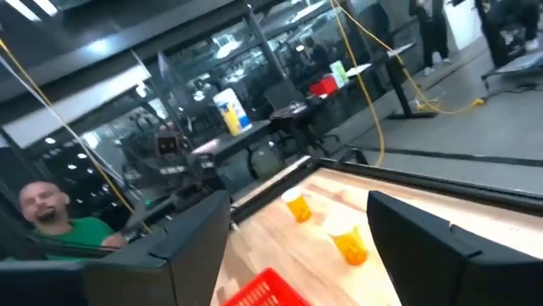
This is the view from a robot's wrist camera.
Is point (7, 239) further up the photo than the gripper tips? No.
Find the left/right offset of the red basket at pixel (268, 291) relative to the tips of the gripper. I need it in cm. Around 2.3 cm left.
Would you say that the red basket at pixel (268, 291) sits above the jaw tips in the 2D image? No.
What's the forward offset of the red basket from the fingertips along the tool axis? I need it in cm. The red basket: 21.5 cm.
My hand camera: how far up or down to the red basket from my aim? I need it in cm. It's 28.2 cm down.
